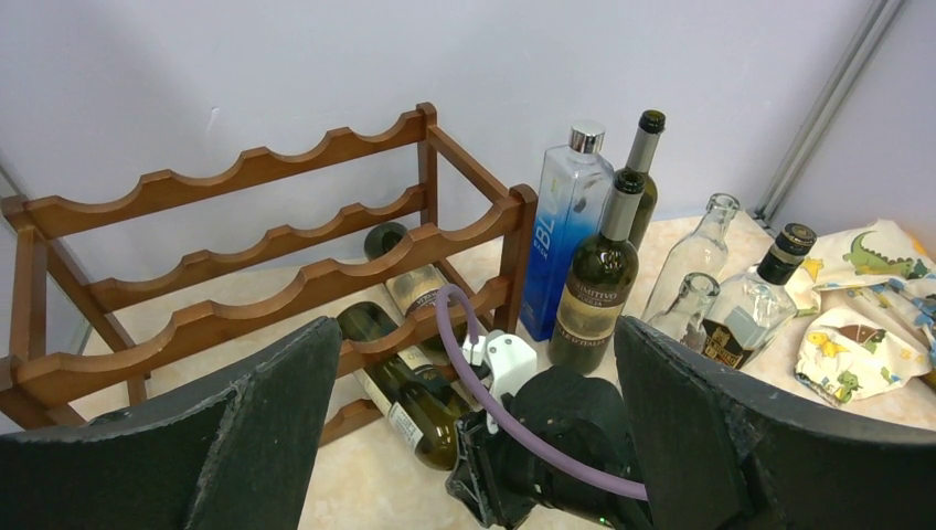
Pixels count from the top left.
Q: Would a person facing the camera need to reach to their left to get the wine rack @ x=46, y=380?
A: no
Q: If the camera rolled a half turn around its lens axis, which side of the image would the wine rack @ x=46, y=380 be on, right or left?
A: right
